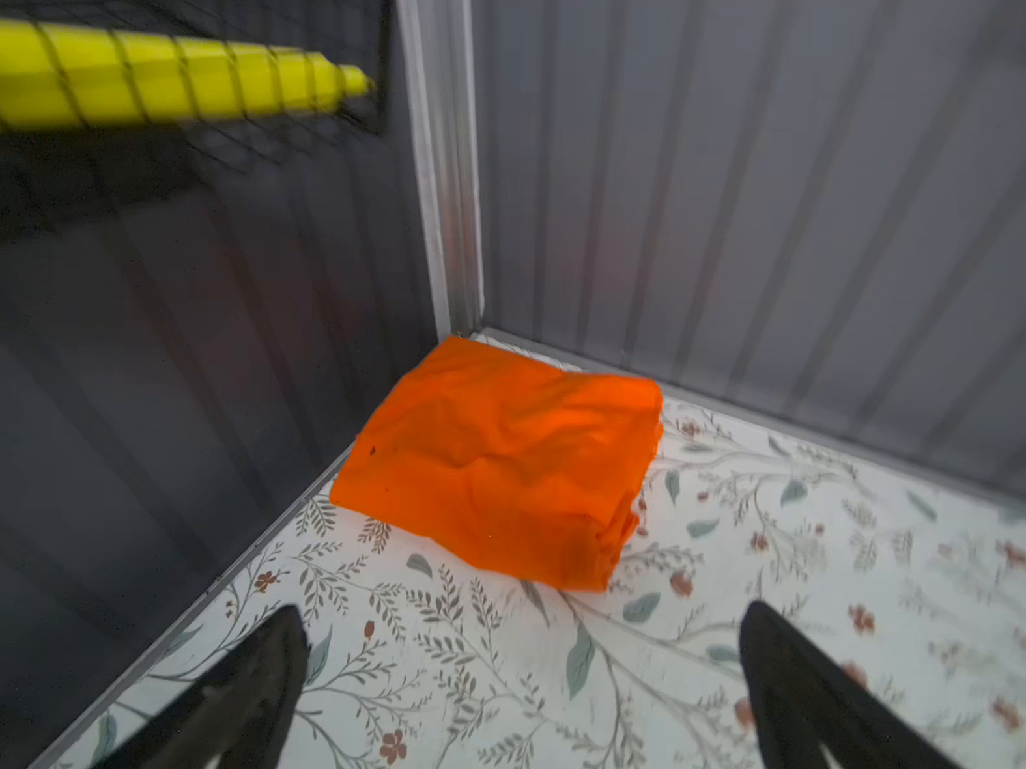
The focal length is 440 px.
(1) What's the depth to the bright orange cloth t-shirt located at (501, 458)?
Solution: 34.3 cm.
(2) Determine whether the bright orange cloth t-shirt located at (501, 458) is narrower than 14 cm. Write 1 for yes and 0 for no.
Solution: 0
